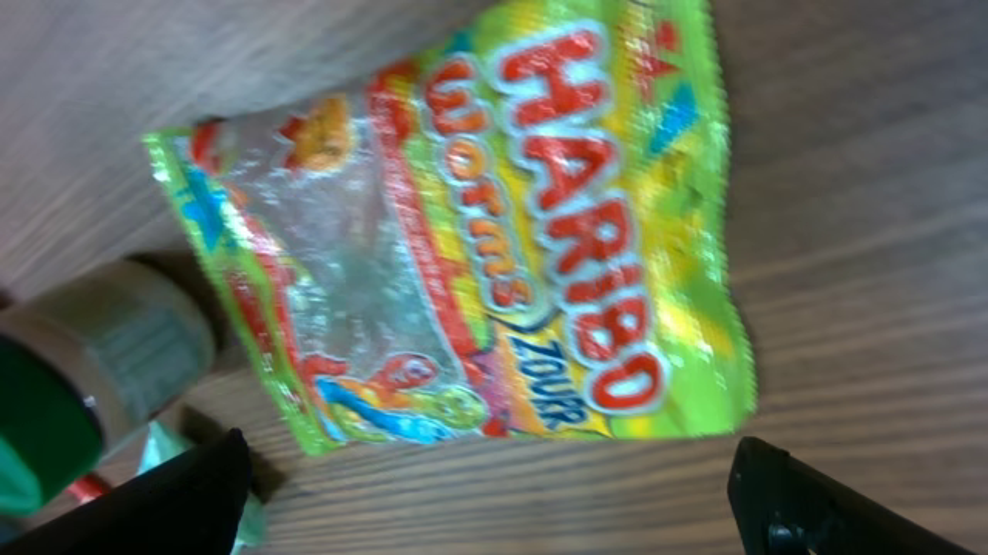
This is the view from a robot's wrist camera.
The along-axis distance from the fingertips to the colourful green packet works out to 6cm.
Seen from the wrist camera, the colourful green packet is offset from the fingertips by 1cm to the left.
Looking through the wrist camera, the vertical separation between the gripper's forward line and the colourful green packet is 3cm up.
